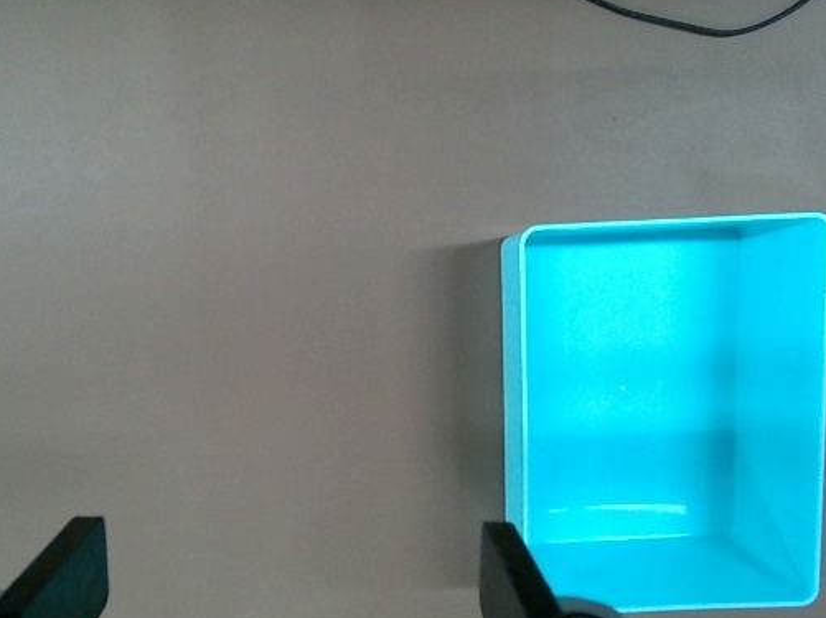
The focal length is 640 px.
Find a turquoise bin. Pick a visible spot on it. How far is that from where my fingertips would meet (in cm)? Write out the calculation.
Where the fingertips would meet: at (299, 533), depth ≈ 16.4 cm
Turquoise bin: at (665, 343), depth ≈ 59.9 cm
Forward = object depth − fingertip depth = 59.9 − 16.4 = 43.5 cm
Right of the fingertips ≈ 31.6 cm
Down from the fingertips ≈ -1.9 cm
Distance = √(forward² + right² + down²) = √(43.5² + 31.6² + (-1.9)²) = 53.8 cm
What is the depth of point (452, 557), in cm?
62.5
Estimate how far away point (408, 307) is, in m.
0.597
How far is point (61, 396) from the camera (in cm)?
60.8
